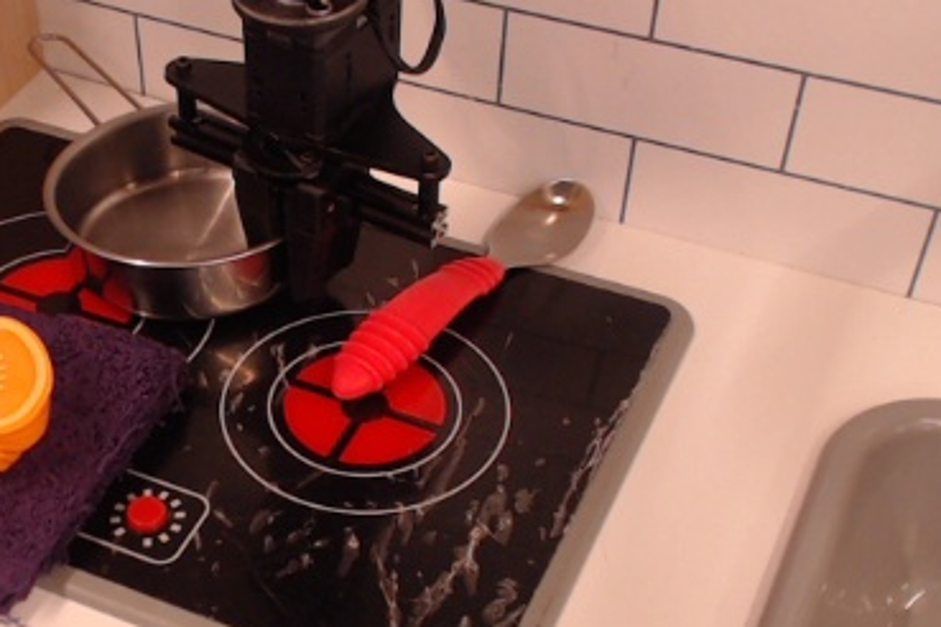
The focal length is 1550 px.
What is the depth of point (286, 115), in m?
0.467
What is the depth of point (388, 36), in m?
0.475
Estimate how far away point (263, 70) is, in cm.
45.9
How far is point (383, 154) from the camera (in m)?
0.464
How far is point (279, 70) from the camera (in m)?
0.456
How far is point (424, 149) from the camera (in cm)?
46.5
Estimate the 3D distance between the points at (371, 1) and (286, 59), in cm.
3.1
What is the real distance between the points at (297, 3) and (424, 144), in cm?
5.9
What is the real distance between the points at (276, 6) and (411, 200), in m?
0.075
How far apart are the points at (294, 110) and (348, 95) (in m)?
0.018
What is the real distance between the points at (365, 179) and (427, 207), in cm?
2.5
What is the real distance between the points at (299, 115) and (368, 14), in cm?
3.6
